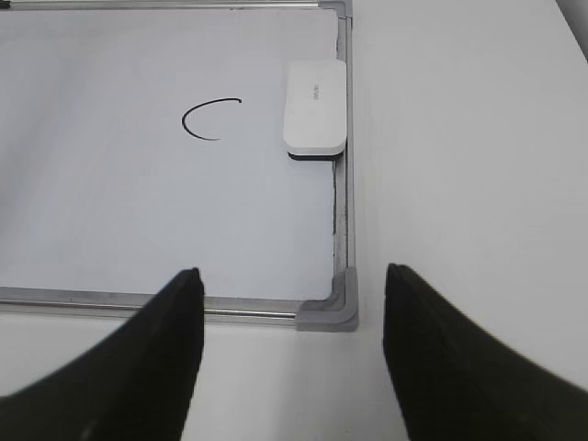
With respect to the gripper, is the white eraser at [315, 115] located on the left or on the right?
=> right
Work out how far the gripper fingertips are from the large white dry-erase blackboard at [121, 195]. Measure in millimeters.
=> 342mm
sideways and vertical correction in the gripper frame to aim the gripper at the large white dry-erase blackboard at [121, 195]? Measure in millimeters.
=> left: 153mm / down: 94mm
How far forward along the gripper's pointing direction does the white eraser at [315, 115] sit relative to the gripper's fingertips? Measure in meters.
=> 0.334m
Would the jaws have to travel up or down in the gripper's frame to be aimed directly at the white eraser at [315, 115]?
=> down
